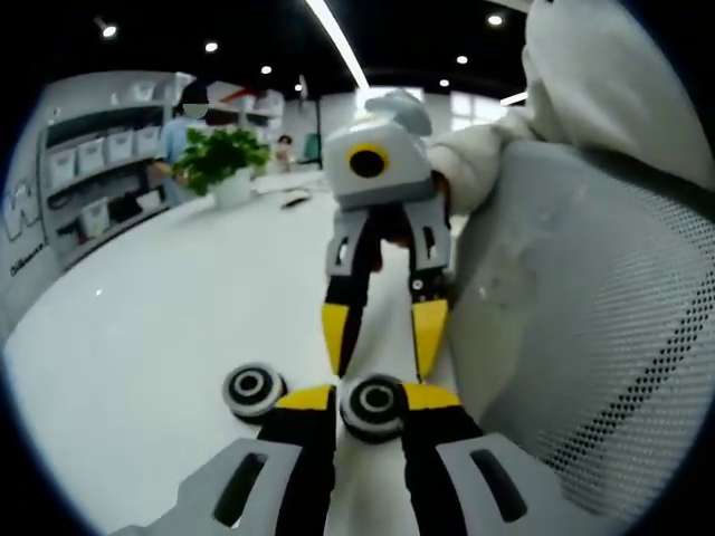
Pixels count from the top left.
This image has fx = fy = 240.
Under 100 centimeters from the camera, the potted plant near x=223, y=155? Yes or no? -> yes
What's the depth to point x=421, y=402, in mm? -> 85
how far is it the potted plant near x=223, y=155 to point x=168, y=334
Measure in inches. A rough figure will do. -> 25
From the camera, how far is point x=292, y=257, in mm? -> 332
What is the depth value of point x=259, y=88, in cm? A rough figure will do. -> 302
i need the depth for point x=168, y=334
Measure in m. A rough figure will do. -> 0.18
